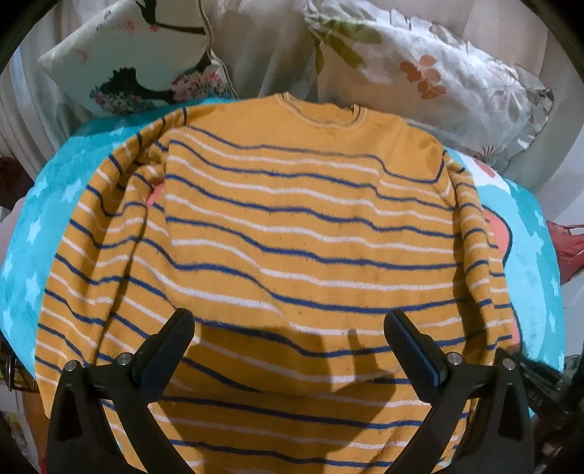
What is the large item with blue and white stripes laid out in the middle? It is a long-sleeved striped top, like a sweater.
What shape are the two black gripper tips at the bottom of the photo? Roughly rectangular with rounded corners
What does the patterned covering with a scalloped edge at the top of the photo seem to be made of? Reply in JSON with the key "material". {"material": "fabric"}
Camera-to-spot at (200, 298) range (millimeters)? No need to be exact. 162
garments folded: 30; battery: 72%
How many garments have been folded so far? So far, 30 garments have been folded.
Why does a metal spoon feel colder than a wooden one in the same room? Metal conducts heat away from your hand faster than wood does.
